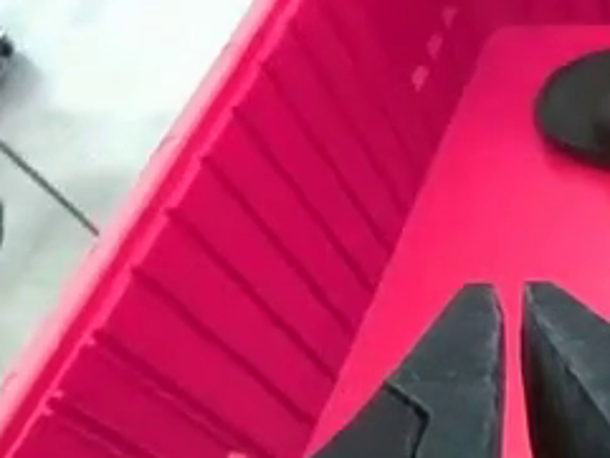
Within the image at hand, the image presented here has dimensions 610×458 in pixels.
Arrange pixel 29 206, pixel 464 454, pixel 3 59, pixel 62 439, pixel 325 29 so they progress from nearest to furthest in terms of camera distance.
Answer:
1. pixel 464 454
2. pixel 62 439
3. pixel 325 29
4. pixel 29 206
5. pixel 3 59

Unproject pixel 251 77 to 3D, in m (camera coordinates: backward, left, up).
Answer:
(-0.434, 0.026, 0.080)

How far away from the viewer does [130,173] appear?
7.145 ft

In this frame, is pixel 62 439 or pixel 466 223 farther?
pixel 466 223

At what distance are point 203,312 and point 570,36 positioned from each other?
364mm

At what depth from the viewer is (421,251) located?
21.98 inches

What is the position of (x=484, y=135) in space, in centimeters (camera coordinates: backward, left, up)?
(-59.2, -13.4, 6.9)

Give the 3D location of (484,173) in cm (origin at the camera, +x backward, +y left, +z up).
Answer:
(-57.2, -12.9, 4.0)

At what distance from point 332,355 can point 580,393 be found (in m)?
0.454

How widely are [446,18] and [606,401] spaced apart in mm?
555

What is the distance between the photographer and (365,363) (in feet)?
1.737

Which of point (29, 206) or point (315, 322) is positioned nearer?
point (315, 322)

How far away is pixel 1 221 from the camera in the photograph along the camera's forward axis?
7.605 feet

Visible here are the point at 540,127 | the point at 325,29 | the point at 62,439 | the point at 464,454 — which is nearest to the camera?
the point at 464,454

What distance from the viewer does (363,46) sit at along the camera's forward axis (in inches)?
20.09

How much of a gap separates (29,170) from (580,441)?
241.3 centimetres

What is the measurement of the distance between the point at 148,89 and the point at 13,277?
0.608 meters

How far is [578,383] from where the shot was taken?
0.248 feet

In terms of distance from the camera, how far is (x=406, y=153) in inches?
22.34

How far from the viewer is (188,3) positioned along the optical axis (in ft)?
8.313

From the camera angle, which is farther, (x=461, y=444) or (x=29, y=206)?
(x=29, y=206)

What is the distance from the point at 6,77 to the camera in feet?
8.988

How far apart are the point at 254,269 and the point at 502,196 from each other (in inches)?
7.72
